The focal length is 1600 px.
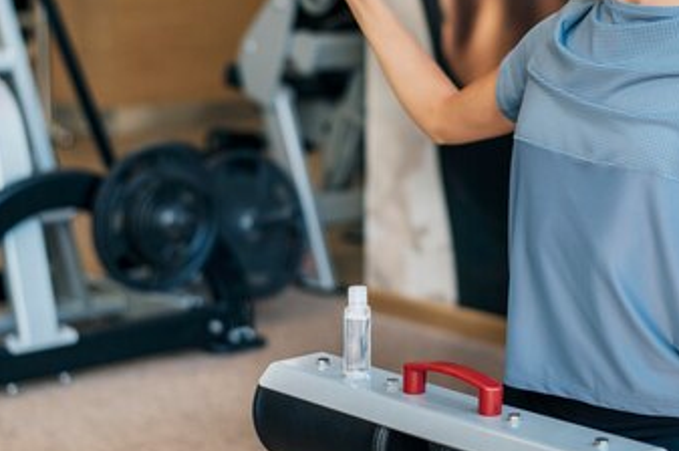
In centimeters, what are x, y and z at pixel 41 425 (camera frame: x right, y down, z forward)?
(-61, 41, 335)

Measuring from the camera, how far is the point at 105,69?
7167 millimetres

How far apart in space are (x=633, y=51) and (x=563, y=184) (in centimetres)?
16

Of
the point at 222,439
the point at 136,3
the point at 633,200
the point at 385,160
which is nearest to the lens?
the point at 633,200

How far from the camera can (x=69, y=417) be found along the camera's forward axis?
3407 mm

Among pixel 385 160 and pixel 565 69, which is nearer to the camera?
pixel 565 69

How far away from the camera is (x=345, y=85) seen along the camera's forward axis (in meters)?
4.81

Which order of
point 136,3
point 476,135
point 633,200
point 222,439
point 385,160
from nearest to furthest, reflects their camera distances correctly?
point 633,200
point 476,135
point 222,439
point 385,160
point 136,3

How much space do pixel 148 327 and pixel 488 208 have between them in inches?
34.4

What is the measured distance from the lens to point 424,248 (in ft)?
13.5

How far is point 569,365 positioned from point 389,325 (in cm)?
243

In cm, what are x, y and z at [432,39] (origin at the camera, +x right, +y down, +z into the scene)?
(23, -47, 400)

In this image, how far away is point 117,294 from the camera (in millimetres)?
4052

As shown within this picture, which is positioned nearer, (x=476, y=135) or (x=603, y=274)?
(x=603, y=274)

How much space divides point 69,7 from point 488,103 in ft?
18.5

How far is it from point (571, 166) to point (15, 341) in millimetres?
2119

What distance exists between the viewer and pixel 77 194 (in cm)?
356

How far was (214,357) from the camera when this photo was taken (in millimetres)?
3860

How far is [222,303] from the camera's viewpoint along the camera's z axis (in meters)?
3.87

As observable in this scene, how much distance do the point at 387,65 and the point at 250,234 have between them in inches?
86.9

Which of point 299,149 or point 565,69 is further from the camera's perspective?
point 299,149

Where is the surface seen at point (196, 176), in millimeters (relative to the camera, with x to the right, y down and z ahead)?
(-332, -115, 3748)

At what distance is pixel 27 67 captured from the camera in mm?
3782
